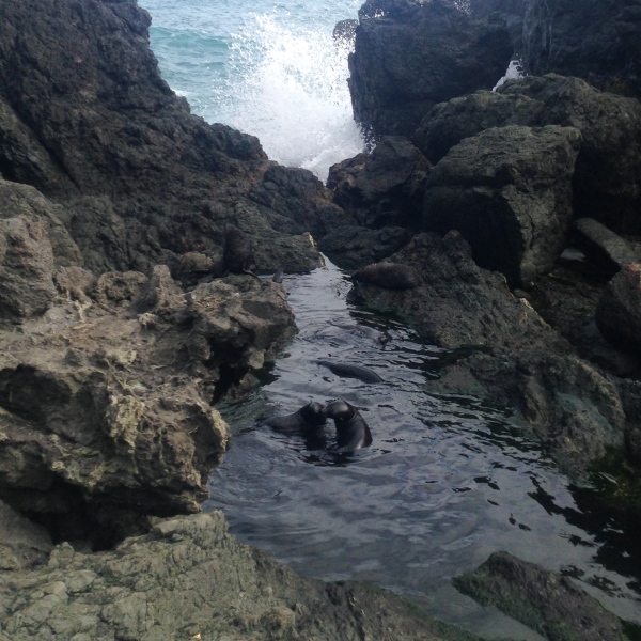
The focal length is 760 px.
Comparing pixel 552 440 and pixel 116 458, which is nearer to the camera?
pixel 116 458

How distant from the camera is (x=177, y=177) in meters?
14.7

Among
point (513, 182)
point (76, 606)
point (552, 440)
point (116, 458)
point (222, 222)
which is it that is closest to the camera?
point (76, 606)

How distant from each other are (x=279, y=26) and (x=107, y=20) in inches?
1169

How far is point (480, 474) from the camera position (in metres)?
6.59

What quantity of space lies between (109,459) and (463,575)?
8.13ft

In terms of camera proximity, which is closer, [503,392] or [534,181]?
[503,392]

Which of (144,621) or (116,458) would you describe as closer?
(144,621)

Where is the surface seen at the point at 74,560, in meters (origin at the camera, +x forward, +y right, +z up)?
(3.53, -1.14, -1.11)

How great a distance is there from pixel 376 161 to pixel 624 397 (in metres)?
9.72

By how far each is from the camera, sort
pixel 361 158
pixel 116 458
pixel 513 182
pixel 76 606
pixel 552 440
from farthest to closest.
pixel 361 158
pixel 513 182
pixel 552 440
pixel 116 458
pixel 76 606

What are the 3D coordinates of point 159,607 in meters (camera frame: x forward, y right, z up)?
(3.29, -0.70, -1.24)

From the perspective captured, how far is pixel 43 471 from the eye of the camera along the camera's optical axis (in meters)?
3.94

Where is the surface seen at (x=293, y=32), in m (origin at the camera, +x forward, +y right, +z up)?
(40.06, -1.44, 15.18)

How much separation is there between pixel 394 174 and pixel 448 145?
1713 mm

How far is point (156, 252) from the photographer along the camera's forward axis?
1210 cm

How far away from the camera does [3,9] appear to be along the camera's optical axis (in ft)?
44.3

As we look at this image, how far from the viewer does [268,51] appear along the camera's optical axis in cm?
3700

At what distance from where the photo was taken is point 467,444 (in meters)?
7.18

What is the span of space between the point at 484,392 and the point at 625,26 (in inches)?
377

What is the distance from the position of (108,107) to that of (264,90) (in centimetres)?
1749

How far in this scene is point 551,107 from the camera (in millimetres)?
12711

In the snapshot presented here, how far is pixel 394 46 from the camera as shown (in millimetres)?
20078
